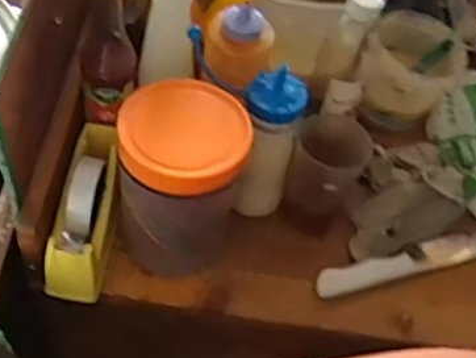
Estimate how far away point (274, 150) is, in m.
0.762
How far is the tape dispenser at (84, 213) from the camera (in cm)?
76.7
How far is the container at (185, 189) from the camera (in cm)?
75.1
